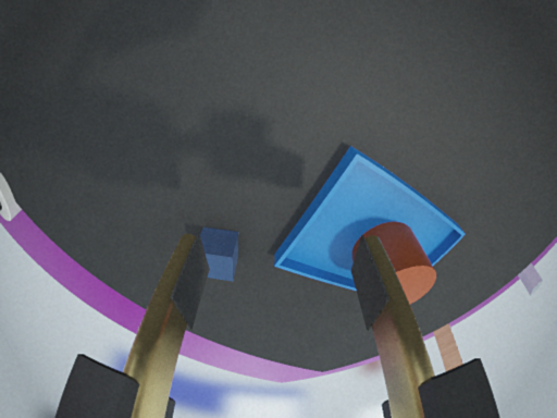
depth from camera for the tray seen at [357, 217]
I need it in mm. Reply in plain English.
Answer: Somewhere near 155 mm.
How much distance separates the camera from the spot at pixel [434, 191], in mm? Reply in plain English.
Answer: 143 mm or so.
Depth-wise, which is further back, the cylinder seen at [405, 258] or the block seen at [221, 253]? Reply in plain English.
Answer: That's the block.
